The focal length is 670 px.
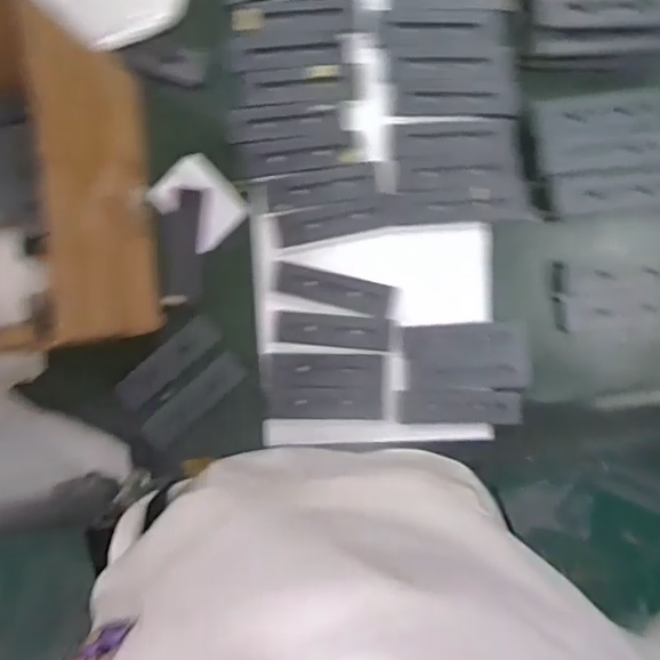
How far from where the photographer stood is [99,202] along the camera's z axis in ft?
1.755

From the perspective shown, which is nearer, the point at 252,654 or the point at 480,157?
the point at 252,654

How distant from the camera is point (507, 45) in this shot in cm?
58.0

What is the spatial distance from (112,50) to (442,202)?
1.011 feet

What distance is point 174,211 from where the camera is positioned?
608 mm

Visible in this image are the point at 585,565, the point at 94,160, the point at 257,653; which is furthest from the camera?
the point at 585,565

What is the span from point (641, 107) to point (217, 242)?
381mm

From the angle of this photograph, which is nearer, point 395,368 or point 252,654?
point 252,654

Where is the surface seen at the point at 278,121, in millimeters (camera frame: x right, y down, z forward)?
(-47, -188, 604)

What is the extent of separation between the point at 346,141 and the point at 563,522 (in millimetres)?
1087

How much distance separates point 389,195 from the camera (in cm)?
60.7

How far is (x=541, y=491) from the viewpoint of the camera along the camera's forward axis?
4.591 ft

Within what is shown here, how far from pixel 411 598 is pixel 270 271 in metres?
0.363

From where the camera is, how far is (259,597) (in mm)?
315

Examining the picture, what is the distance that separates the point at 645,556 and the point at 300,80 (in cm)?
123.0

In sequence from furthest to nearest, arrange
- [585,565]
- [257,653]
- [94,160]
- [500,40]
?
[585,565] → [500,40] → [94,160] → [257,653]

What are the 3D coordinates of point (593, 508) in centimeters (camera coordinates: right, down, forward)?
(54.6, 37.1, 139.2)

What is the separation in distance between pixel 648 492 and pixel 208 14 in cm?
124.2

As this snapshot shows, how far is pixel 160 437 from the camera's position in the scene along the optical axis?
60.8 cm

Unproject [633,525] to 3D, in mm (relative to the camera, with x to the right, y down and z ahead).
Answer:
(621, 401, 1375)

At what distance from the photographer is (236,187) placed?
0.615 m

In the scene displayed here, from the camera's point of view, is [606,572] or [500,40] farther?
[606,572]

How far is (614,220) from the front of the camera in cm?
58.2
